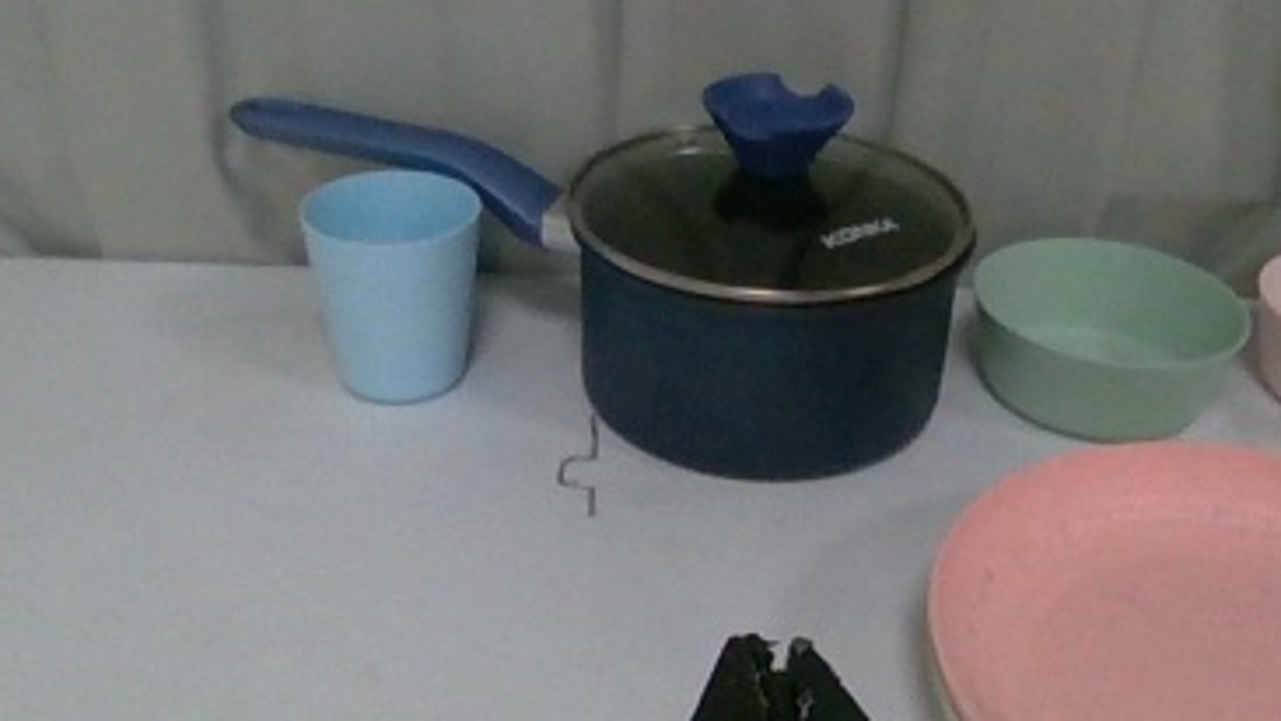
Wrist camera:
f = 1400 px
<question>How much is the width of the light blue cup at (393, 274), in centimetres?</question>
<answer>about 6.5 centimetres</answer>
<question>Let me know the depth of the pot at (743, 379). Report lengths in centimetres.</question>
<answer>about 54.3 centimetres</answer>
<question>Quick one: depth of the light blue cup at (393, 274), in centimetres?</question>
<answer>about 57.8 centimetres</answer>
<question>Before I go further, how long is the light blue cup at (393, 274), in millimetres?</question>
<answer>about 106 millimetres</answer>
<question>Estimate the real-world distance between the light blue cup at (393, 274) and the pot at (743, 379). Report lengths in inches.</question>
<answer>about 6.0 inches</answer>
